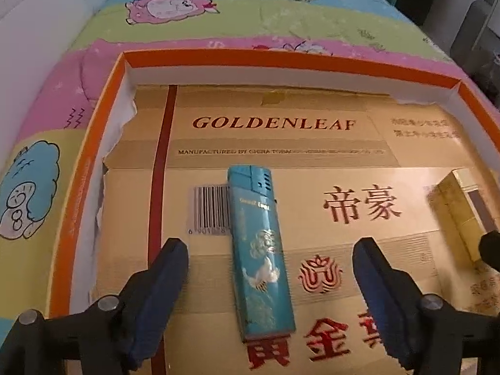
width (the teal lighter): 0.9 in
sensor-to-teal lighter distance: 4.5 in
